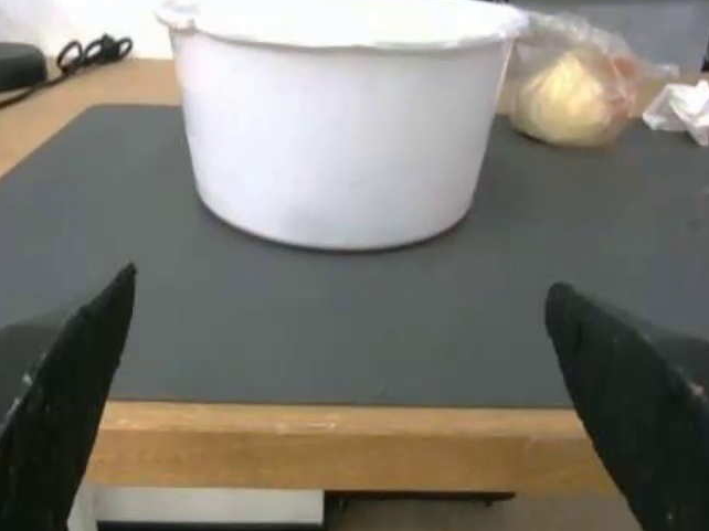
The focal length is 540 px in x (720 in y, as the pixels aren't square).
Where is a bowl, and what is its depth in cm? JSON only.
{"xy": [340, 117], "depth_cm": 25.8}
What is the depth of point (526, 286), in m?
0.28
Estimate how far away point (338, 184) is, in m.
0.28
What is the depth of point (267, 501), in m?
1.13
